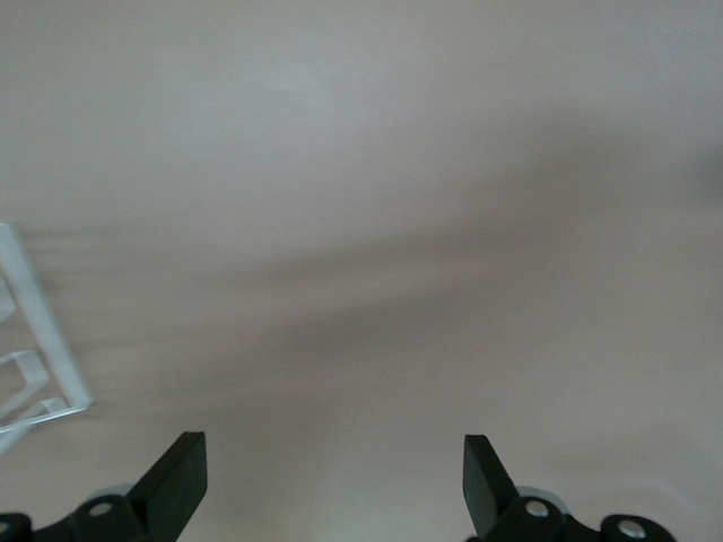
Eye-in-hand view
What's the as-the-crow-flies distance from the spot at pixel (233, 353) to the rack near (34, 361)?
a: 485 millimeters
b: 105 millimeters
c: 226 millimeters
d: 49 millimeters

c: 226 millimeters

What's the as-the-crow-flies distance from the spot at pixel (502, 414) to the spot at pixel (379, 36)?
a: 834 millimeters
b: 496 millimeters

b: 496 millimeters

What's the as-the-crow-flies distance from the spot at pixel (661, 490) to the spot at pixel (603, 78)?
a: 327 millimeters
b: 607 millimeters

b: 607 millimeters

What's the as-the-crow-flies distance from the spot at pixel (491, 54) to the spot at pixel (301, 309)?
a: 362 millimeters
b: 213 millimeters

a: 362 millimeters

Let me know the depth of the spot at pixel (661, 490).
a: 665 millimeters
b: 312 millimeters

a: 665 millimeters

